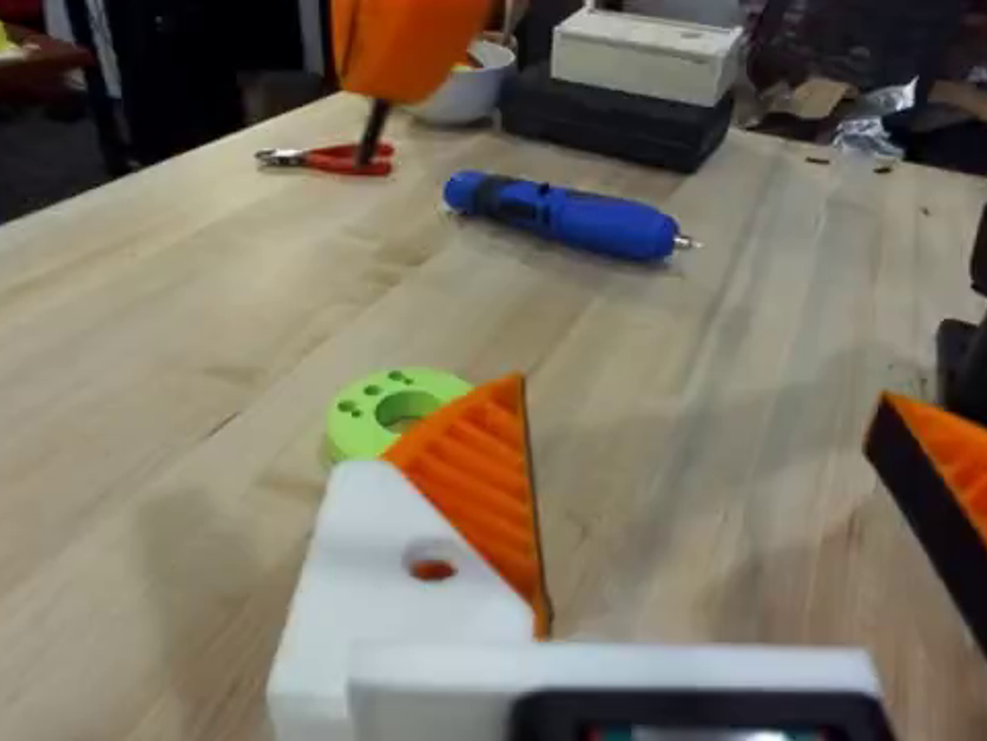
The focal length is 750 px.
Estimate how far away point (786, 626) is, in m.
0.341
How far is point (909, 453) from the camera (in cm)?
17.7
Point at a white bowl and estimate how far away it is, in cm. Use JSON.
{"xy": [465, 95], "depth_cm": 81.7}
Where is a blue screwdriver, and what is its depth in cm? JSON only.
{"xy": [603, 225], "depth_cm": 60.0}
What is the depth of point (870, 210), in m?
0.748
